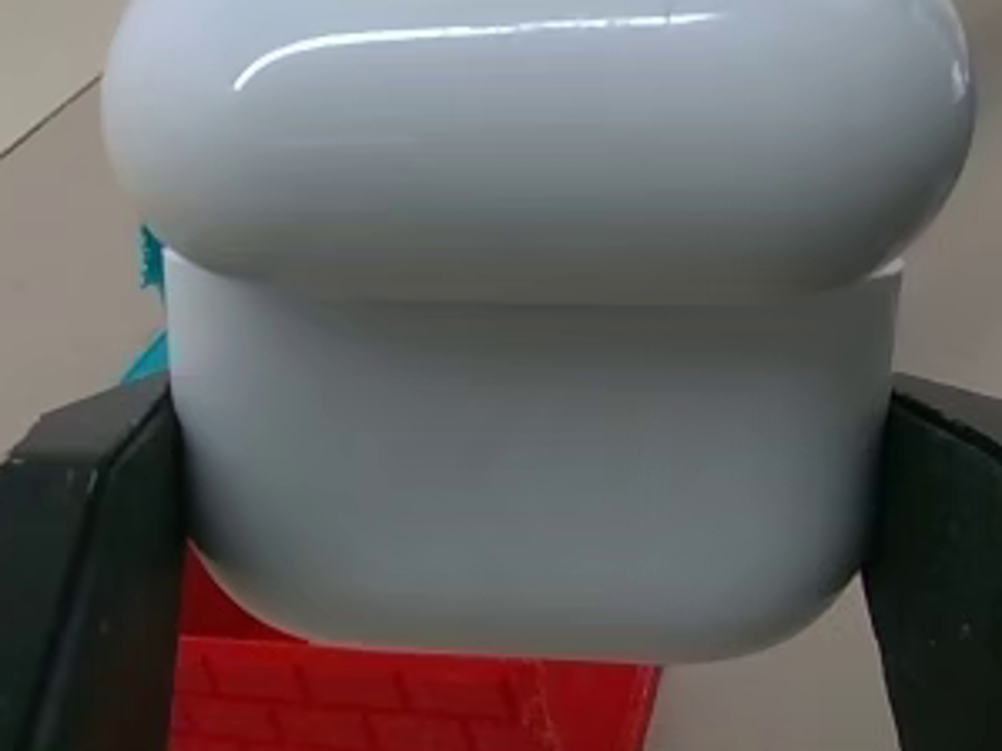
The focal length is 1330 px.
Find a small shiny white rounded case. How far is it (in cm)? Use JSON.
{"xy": [534, 226], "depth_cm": 7.5}
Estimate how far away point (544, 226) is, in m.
0.075
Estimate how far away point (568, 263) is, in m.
0.077
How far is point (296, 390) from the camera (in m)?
0.088
